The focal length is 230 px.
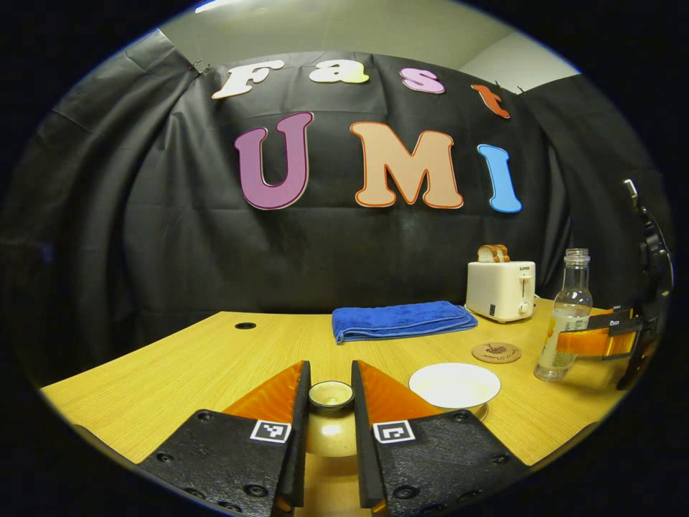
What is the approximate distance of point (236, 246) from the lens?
626 millimetres

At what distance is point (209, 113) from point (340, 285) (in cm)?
85.0

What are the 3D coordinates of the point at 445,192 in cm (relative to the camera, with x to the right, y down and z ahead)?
(30.8, -22.6, 62.6)

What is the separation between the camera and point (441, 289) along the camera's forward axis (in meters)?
0.645

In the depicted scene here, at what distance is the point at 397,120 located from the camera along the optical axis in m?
0.620

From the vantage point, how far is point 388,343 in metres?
0.414

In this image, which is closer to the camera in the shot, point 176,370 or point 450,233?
point 176,370

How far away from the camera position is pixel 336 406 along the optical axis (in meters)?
0.094

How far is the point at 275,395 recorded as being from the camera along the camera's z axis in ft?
0.311

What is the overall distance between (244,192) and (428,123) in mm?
659

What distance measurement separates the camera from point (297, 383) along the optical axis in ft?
0.365

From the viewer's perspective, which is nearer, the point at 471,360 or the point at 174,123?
the point at 471,360

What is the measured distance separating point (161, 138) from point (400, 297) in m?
0.951

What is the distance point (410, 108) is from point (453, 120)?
165 millimetres

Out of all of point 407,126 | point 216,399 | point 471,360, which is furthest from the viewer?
point 407,126

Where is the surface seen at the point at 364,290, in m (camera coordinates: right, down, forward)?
(0.057, 0.103, 0.645)

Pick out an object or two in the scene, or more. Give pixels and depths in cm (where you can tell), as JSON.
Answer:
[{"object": "folded blue towel", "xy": [401, 319], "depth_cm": 51.1}, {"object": "round brown coaster", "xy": [496, 352], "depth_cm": 29.1}, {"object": "white toaster", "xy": [500, 287], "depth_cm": 44.0}, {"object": "wooden table", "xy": [189, 367], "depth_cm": 25.0}, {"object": "beige teacup lid", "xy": [331, 431], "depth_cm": 8.0}, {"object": "uncovered white teacup", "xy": [456, 384]}]

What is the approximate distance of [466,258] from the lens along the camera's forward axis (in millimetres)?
638
